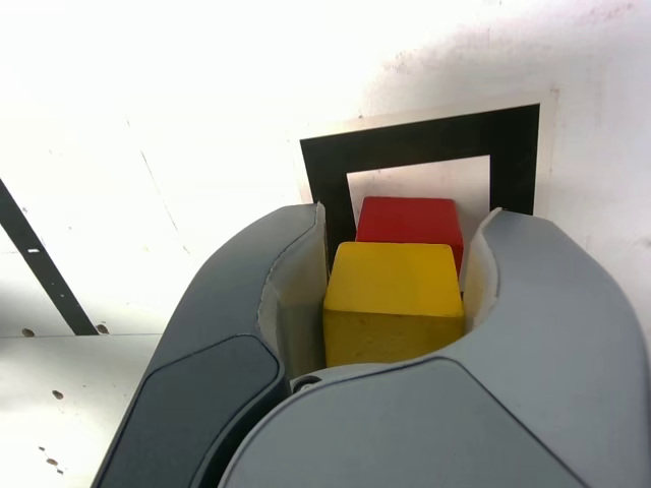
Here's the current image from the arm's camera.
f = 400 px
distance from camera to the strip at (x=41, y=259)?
The depth is 242 millimeters.
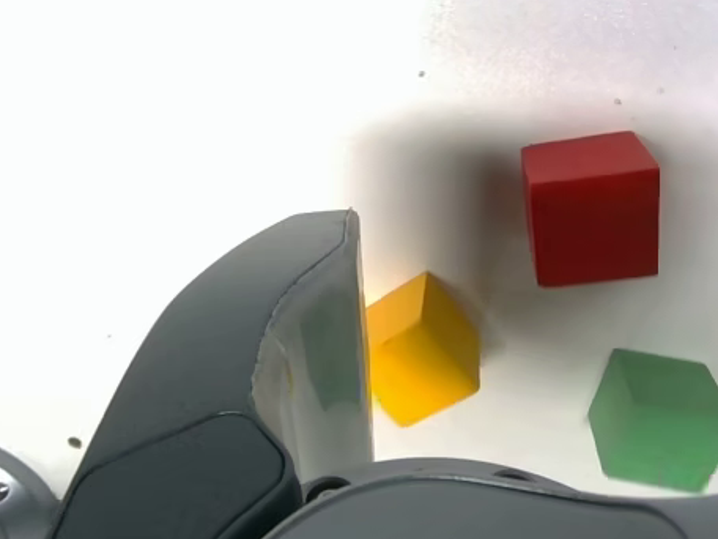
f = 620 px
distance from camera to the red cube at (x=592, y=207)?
The depth is 200 millimeters.
